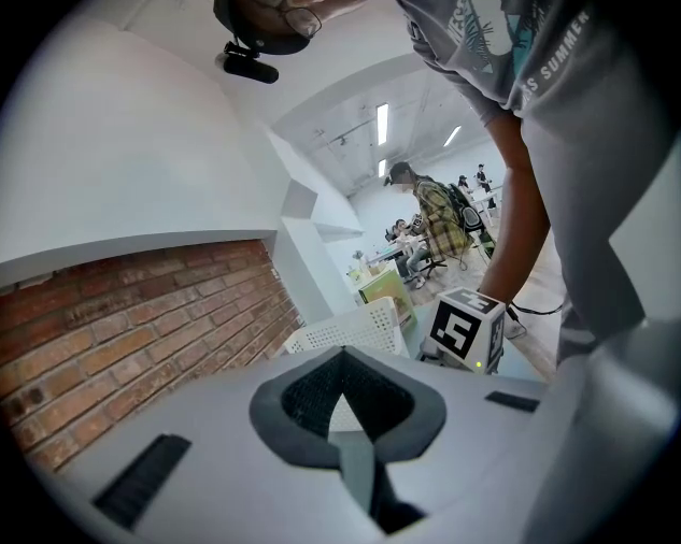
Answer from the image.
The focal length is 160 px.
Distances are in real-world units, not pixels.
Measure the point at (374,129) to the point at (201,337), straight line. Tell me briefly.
The distance is about 369.4 centimetres.
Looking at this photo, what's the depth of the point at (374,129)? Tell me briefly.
Roughly 242.8 centimetres.
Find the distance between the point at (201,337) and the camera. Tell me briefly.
Close to 40.3 centimetres.
